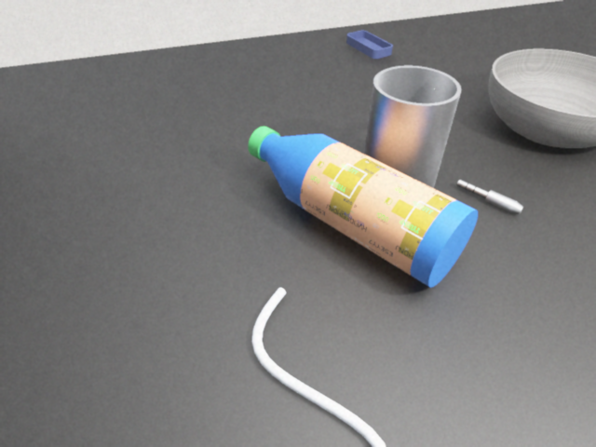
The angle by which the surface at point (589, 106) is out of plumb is 50 deg.
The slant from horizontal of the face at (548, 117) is 86 deg.
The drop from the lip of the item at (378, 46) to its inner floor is 0.4 inches.
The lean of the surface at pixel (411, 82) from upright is 0 deg.
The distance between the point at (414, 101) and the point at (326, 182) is 5.2 inches.
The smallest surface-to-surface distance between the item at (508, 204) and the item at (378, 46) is 11.5 inches.
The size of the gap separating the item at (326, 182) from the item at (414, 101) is 0.5 inches.
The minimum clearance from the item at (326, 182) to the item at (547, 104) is 6.7 inches.
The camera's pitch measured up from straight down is 46 deg.
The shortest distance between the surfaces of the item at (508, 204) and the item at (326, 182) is 2.9 inches.
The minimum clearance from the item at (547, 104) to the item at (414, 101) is 2.7 inches.
